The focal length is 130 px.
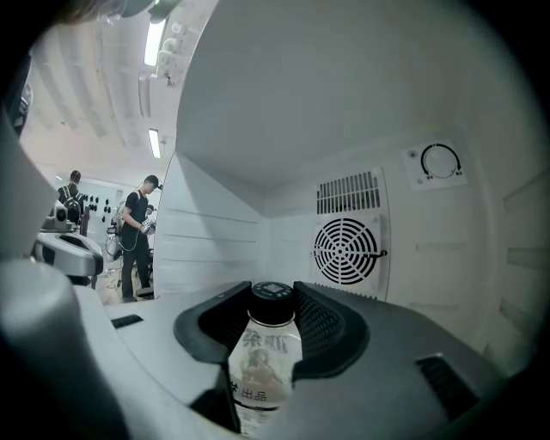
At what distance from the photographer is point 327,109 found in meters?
0.097

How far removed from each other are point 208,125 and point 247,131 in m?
0.052

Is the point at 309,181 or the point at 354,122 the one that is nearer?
the point at 354,122

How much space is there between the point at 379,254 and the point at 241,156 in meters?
0.229

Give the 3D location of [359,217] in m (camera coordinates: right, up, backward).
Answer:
(0.105, 0.002, -0.142)

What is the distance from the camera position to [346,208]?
158 mm

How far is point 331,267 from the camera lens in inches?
6.06

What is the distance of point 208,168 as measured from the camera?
215mm

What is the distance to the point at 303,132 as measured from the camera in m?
0.132

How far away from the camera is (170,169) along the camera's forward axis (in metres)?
0.179

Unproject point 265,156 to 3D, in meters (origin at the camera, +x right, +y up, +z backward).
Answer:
(-0.012, 0.095, -0.186)

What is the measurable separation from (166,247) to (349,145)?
301mm

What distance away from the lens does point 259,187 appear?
28.5cm

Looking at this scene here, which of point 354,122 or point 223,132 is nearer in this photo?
point 354,122

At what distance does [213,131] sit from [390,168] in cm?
22.5

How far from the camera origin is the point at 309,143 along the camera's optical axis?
14.7 centimetres
